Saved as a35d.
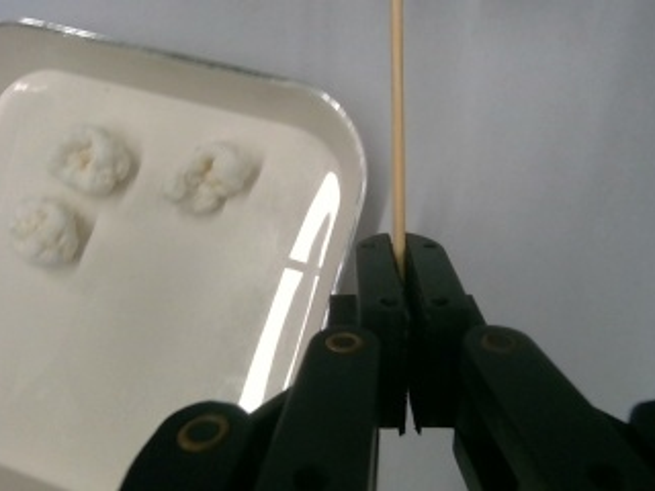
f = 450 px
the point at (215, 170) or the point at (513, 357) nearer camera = The point at (513, 357).
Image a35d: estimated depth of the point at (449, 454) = 0.13 m.
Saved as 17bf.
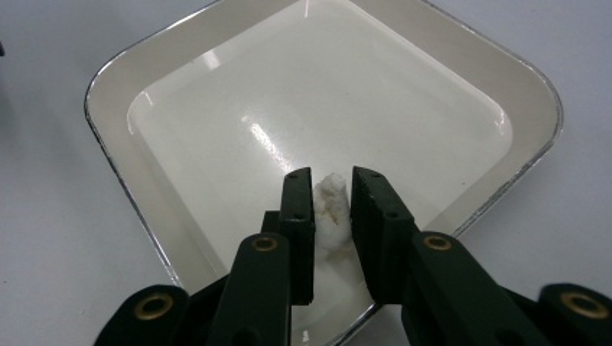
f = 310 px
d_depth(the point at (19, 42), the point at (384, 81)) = 0.04 m.
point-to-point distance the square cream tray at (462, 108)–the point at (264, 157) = 0.09 m.
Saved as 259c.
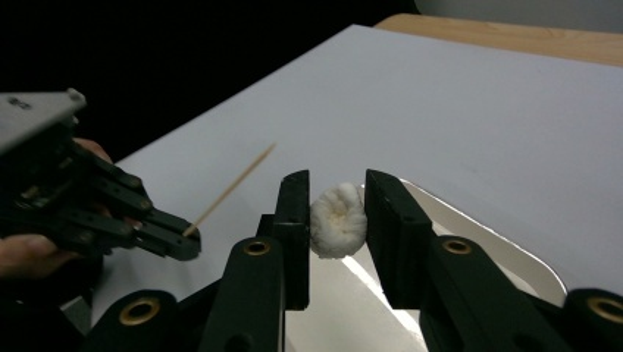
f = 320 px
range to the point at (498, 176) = 0.24 m.
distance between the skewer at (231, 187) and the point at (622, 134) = 0.34 m.
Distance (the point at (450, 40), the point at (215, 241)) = 0.41 m.
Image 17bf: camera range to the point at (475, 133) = 0.13 m.
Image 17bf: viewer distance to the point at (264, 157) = 0.13 m.
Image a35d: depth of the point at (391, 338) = 0.08 m.
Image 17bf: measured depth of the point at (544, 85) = 0.12 m.
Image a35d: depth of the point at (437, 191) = 0.14 m.
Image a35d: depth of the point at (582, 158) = 0.13 m.
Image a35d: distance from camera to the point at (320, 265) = 0.14 m.
